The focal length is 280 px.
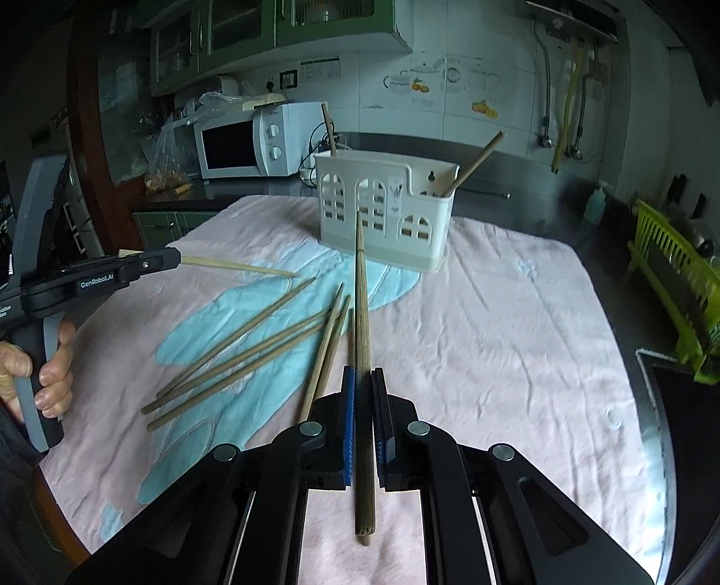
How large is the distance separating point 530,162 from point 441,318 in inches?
35.84

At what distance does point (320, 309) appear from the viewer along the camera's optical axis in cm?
31.6

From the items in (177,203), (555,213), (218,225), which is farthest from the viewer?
(177,203)

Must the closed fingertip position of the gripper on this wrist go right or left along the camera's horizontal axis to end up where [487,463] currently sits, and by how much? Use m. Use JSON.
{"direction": "right", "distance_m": 0.033}

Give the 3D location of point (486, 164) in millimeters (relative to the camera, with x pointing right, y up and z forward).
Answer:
(475, 527, 859)

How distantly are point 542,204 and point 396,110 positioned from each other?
63.0cm

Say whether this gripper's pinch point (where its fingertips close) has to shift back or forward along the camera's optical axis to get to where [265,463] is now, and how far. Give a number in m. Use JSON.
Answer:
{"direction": "back", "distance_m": 0.071}

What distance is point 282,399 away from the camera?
229 mm

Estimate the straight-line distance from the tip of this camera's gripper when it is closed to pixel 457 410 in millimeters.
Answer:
133

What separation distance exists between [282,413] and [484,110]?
1087mm

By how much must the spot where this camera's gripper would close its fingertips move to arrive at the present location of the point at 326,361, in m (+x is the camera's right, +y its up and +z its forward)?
(-0.033, -0.016, 0.129)

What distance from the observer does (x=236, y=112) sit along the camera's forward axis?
684 mm

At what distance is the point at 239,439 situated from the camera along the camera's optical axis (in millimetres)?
197

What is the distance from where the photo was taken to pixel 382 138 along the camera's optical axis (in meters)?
0.93

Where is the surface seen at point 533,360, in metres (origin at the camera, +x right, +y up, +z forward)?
(0.188, -0.058, 0.252)

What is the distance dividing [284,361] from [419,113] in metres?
1.01

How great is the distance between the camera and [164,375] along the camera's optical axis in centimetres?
23.6

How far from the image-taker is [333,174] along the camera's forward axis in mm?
346

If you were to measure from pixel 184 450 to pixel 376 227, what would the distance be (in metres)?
0.34

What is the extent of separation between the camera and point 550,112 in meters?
0.63

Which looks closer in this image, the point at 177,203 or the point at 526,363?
the point at 526,363

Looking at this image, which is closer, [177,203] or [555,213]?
[555,213]

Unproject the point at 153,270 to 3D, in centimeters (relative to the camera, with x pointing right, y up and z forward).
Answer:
(-16.6, 2.9, 17.7)

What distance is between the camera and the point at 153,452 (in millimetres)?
173

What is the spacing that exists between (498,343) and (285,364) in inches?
8.78

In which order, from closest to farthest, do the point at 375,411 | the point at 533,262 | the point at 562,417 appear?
1. the point at 375,411
2. the point at 562,417
3. the point at 533,262

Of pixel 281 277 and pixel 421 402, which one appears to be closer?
pixel 421 402
